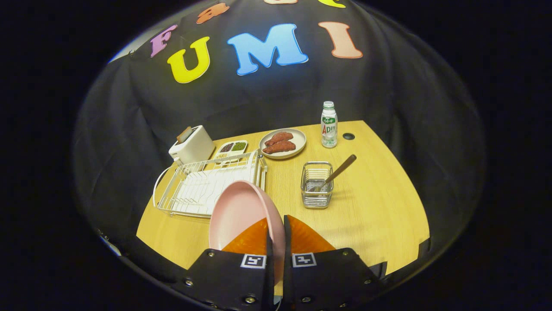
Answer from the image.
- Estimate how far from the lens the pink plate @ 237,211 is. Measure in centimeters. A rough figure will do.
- About 21 centimeters from the camera.
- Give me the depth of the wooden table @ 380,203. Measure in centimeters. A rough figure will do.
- About 30 centimeters from the camera.
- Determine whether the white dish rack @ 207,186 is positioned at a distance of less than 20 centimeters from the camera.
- no
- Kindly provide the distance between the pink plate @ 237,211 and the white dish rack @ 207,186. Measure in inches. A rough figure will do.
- Roughly 13 inches in a straight line.
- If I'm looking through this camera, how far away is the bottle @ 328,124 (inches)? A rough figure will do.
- It's roughly 18 inches from the lens.
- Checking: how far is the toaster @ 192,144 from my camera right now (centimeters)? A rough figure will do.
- About 53 centimeters.
